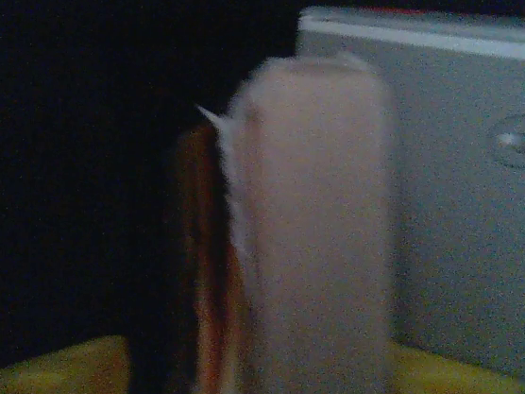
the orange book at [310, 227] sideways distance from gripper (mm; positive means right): 12
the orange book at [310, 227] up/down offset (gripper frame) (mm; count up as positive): 43
